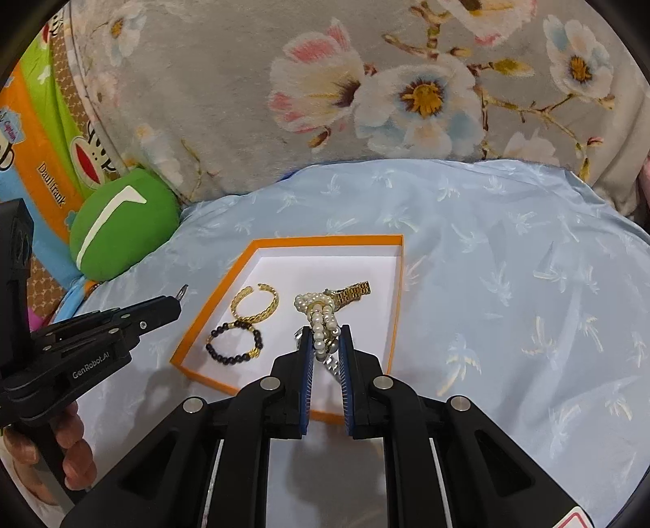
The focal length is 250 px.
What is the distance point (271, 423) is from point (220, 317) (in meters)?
0.245

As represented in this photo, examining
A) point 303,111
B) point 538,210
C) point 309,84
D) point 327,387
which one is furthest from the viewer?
point 303,111

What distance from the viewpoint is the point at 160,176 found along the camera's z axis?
52.4 cm

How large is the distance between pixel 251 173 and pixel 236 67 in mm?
235

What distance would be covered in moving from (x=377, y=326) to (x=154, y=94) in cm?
59.1

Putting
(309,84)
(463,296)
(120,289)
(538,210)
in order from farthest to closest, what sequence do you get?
(120,289)
(309,84)
(538,210)
(463,296)

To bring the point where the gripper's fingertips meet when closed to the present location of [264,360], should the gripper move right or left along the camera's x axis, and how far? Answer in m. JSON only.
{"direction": "left", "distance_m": 0.061}

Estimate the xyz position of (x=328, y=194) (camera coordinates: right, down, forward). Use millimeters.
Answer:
(3, -127, 391)

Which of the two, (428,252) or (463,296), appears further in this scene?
(428,252)

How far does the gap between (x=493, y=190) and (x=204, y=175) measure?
57.5cm

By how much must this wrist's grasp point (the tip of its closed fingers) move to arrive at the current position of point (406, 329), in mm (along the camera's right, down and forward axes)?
(72, 15, 89)

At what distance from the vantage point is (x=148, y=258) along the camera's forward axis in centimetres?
46.0

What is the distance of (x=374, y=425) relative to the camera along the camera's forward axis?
2.48 inches

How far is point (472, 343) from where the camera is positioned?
0.619 feet

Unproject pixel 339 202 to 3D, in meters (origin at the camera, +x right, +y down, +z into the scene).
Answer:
(0.019, -0.109, 0.375)

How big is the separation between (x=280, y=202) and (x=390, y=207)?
7.87 inches

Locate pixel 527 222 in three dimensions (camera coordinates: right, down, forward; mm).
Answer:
(260, -66, 246)

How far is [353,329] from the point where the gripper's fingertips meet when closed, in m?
0.110

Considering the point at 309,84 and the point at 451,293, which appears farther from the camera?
the point at 309,84

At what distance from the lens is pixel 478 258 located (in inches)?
9.92

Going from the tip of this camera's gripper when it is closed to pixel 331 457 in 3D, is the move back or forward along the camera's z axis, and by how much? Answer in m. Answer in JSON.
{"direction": "forward", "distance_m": 0.019}

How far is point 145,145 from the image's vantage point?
0.429 meters

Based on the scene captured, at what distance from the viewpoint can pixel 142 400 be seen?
0.675ft

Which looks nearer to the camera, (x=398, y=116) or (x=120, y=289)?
(x=398, y=116)

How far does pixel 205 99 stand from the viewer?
13.76 inches

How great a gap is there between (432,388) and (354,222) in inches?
9.60

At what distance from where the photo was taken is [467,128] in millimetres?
316
